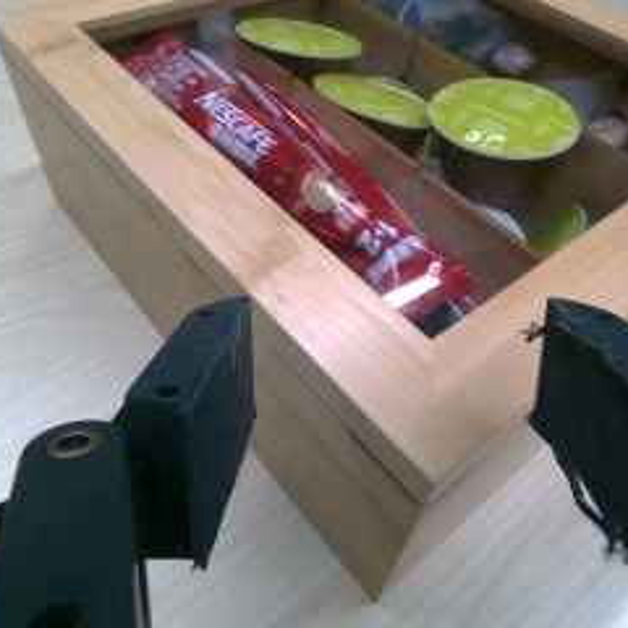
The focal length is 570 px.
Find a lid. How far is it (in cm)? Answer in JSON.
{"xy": [498, 116], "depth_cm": 19.8}
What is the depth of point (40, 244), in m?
0.251
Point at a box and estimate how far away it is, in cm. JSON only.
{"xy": [391, 440], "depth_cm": 10.9}
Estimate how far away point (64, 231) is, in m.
0.257
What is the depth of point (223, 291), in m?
0.142
